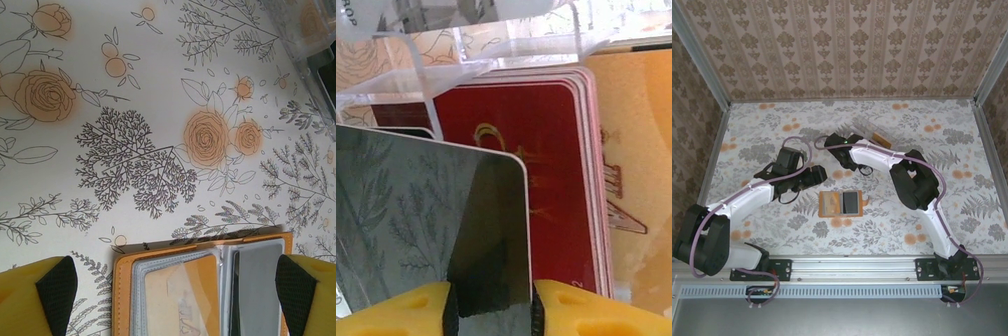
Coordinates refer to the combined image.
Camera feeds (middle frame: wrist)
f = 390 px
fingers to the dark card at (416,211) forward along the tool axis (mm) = 8
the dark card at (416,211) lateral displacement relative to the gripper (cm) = left by 1.8
